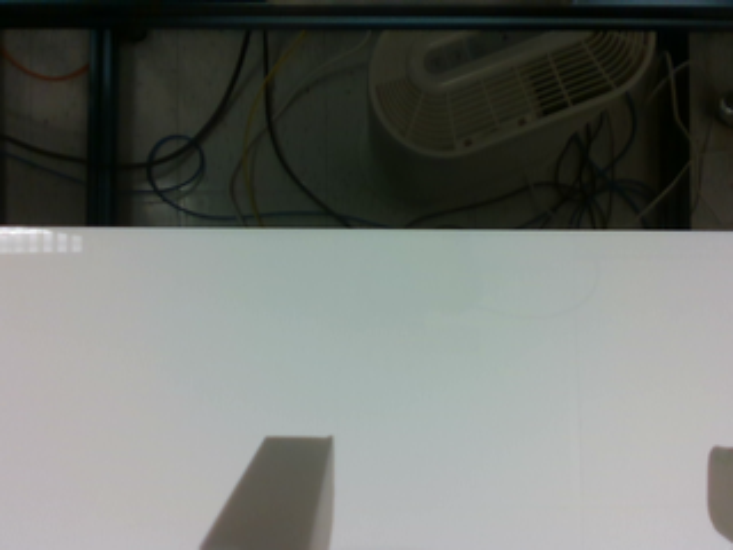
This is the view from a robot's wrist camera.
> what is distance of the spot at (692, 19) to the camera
The camera is 0.48m from the spot at (692, 19).
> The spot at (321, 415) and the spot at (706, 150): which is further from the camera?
The spot at (706, 150).
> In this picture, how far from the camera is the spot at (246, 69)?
Maybe 1.36m.
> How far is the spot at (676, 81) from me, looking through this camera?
The spot at (676, 81) sits about 1.27m away.
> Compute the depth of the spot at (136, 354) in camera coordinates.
Depth: 0.46m.
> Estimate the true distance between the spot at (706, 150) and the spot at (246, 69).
Somewhere around 0.86m.
